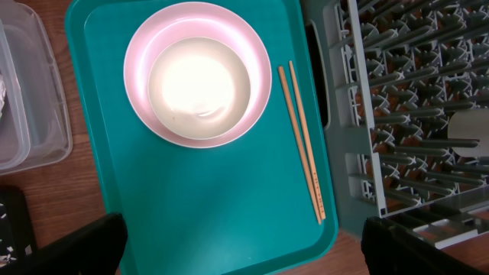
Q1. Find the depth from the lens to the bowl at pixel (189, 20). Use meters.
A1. around 0.323m

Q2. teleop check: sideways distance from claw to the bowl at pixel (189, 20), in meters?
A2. left: 0.073m

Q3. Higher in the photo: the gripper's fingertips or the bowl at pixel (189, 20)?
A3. the bowl at pixel (189, 20)

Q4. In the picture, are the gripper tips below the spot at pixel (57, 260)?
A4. no

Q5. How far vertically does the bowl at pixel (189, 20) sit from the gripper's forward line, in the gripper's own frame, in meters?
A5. up: 0.068m

